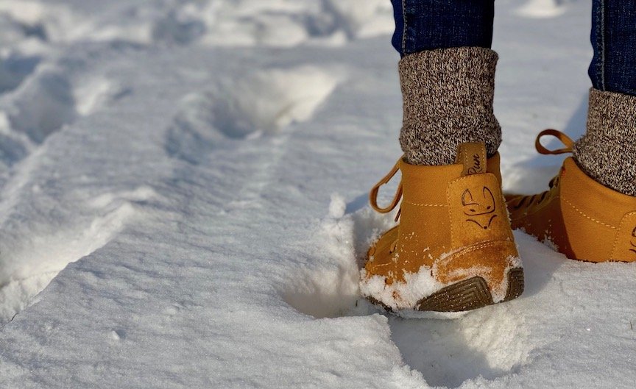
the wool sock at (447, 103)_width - 8 cm.
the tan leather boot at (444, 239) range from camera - 82 cm.
